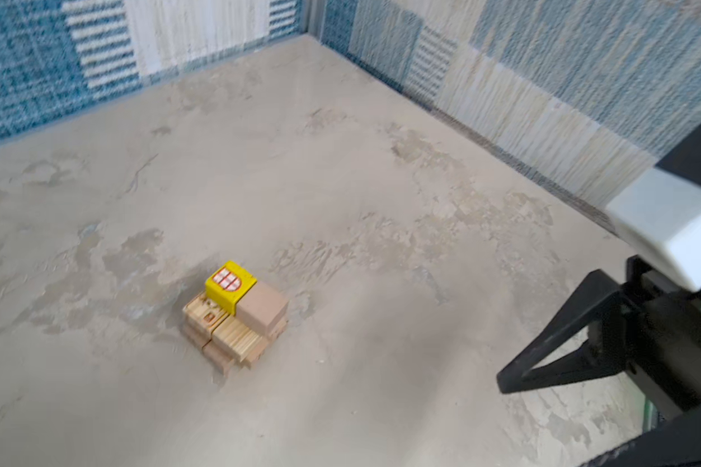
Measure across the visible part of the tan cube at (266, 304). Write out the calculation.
True span ≈ 3.5 cm
Edge pixels: (251, 328), (277, 290)
Span in the image = √((277 − 251)² + (328 − 290)²) = 46 px
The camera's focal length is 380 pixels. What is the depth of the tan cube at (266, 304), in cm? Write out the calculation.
Depth = focal length × true span / span in the image = 380 × 3.5 / 46 = 28.9 cm
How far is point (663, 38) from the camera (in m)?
0.48
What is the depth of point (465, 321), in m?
0.42
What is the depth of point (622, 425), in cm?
40.1
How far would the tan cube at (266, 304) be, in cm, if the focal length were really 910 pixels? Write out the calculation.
Depth = focal length × true span / span in the image = 910 × 3.5 / 46 = 69.2 cm
